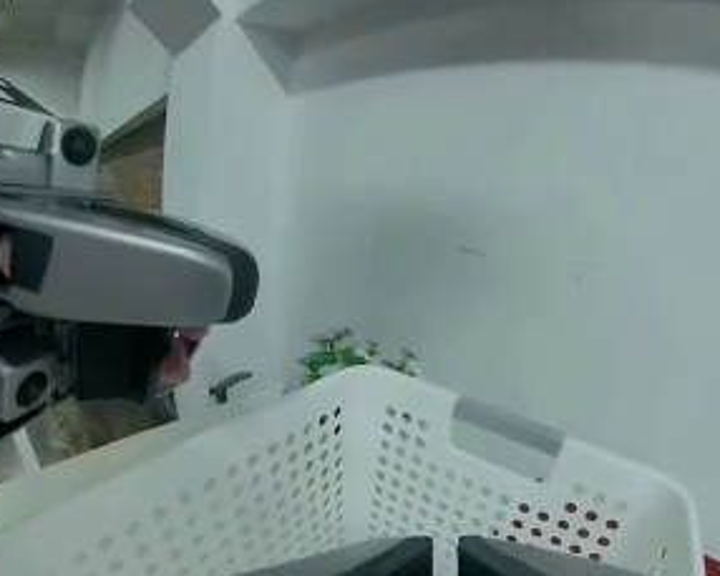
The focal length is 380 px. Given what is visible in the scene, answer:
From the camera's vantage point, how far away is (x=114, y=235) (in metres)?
0.101

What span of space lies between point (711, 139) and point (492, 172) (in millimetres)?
296

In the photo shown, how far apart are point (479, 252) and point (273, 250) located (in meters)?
0.576

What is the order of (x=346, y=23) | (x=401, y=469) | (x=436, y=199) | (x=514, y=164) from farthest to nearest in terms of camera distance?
(x=346, y=23) → (x=436, y=199) → (x=514, y=164) → (x=401, y=469)

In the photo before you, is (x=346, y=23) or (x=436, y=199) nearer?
(x=436, y=199)

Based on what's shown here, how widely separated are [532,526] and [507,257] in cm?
39.1

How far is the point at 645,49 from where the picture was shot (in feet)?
1.184

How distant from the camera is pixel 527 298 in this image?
1.644 ft

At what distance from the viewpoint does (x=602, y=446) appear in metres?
0.420

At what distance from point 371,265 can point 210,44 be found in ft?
2.111

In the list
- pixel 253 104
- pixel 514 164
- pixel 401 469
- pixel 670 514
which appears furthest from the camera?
pixel 253 104

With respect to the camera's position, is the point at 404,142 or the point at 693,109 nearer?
the point at 693,109

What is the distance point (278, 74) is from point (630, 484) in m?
1.011

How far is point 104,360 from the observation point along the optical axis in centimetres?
15.2

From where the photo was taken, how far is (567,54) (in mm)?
435

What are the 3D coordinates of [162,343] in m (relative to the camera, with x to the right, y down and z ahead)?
(-0.081, 0.020, 0.151)

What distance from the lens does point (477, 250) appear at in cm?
55.9

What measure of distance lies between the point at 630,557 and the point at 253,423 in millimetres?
252

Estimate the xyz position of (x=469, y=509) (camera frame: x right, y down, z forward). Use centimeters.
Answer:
(7.6, 16.4, 24.2)

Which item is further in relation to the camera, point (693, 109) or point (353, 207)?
point (353, 207)

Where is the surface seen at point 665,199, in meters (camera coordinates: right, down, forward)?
(0.355, -0.120, 0.361)

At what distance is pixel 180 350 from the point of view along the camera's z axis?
0.154 metres

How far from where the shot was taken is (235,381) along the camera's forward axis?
82.1 centimetres
